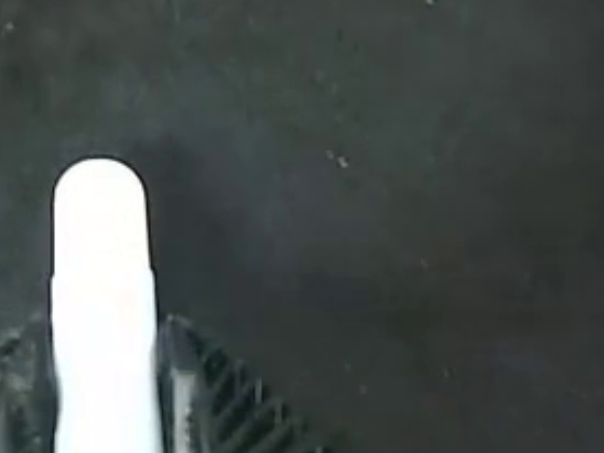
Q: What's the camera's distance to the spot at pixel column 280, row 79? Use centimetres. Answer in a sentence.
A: Seen from the camera, the spot at pixel column 280, row 79 lies at a depth of 14.1 cm.
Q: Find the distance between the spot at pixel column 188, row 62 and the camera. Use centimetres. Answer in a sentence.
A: The range from the camera to the spot at pixel column 188, row 62 is 13.7 cm.
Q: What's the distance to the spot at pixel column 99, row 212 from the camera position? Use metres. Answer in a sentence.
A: The spot at pixel column 99, row 212 has a depth from the camera of 0.126 m.
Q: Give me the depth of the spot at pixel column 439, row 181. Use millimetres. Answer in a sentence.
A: The spot at pixel column 439, row 181 has a depth from the camera of 149 mm.
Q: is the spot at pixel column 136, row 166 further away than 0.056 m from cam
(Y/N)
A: Y
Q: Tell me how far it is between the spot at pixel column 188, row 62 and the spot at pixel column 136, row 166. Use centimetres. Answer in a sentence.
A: The distance of the spot at pixel column 188, row 62 from the spot at pixel column 136, row 166 is about 1.6 cm.
